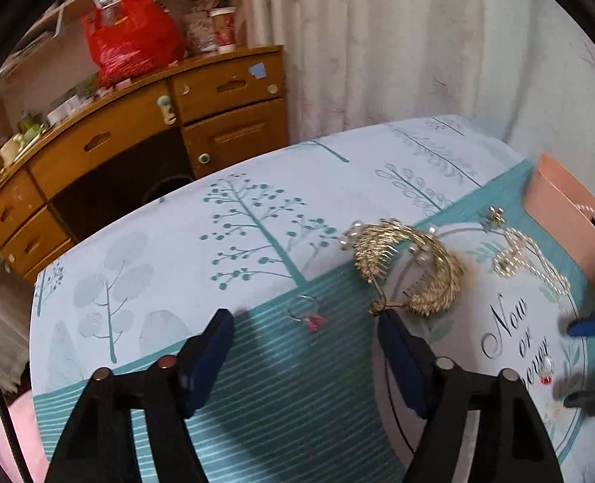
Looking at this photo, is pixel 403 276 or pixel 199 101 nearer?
pixel 403 276

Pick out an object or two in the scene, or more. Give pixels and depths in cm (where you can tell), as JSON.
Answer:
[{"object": "red stone", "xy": [314, 323], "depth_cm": 12.5}, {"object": "curtain", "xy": [405, 47]}]

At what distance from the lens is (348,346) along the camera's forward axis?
0.379ft

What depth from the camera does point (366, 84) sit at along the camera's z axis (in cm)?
46.0

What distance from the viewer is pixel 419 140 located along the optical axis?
0.843 ft

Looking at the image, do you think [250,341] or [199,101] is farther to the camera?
[199,101]

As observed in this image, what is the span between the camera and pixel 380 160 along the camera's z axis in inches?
8.80

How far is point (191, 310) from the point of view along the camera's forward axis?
131mm

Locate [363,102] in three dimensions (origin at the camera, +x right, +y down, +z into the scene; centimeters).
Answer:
(15.0, -32.4, 49.6)

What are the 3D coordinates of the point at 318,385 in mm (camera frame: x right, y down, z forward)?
(10, 68, 104)

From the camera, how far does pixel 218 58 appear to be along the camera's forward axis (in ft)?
1.696

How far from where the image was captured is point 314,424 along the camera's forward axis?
91mm

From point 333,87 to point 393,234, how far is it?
0.567 metres

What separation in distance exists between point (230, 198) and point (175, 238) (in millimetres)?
55

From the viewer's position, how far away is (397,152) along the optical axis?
235mm

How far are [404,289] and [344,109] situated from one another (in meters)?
0.541

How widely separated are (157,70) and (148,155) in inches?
11.68

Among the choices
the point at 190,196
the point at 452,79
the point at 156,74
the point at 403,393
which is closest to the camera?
the point at 403,393
